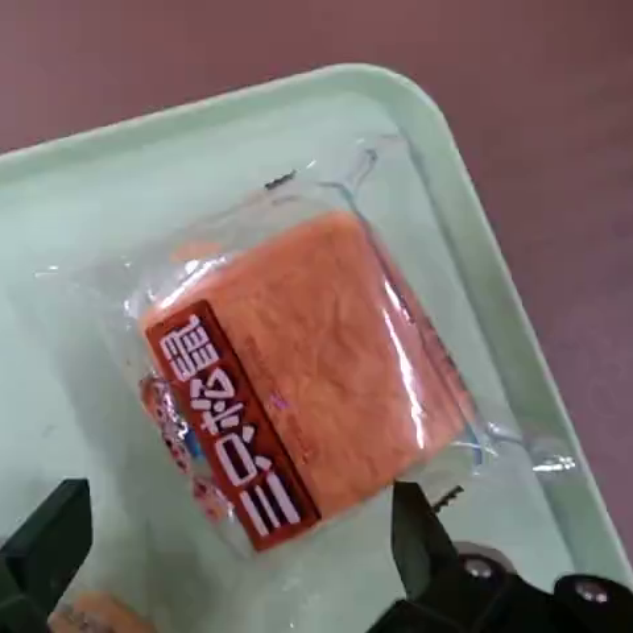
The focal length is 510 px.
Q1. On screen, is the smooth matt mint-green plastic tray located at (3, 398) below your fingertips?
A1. no

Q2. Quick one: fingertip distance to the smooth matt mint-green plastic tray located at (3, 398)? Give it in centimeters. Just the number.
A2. 9

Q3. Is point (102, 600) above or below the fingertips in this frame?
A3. below

